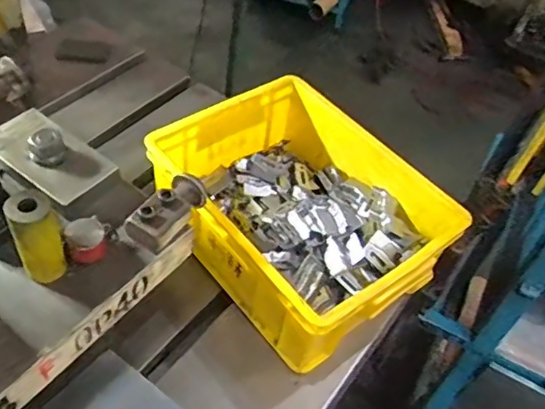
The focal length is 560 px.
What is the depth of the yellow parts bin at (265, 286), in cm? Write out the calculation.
Opposite edges: (209, 106), (381, 314)
Actual size ~ 34.9 cm
Size in the image = sqrt((381 - 209)**2 + (314 - 106)**2) = 270 px
Depth = focal length * actual size / size in the image = 560 * 34.9 / 270 = 72.4 cm
